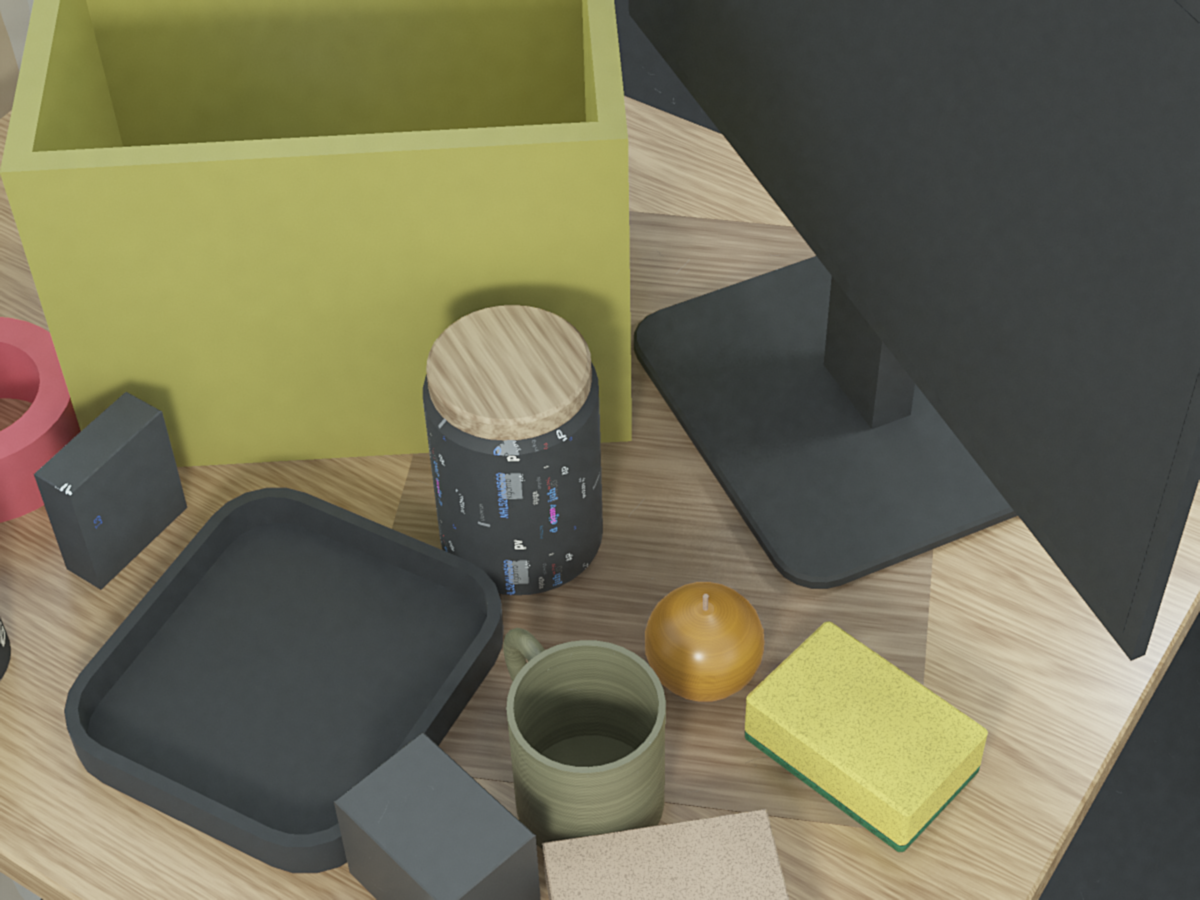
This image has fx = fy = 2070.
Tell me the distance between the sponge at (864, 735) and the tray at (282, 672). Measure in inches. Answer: 11.7 inches
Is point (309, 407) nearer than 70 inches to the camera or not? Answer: yes
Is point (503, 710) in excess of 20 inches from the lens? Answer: yes
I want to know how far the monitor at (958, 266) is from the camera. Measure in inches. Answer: 37.9 inches
